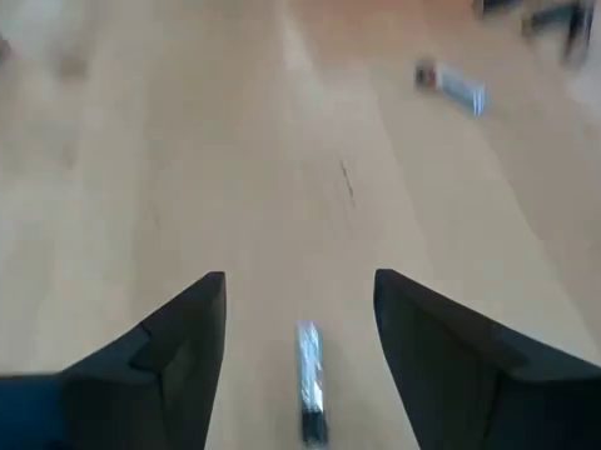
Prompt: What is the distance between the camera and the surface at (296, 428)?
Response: approximately 15.5 centimetres

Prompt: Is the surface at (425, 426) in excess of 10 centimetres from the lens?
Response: no

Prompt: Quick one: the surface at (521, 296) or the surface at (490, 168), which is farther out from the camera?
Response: the surface at (490, 168)

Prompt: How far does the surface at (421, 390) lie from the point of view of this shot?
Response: approximately 8.4 centimetres

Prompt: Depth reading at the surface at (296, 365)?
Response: approximately 16.7 centimetres

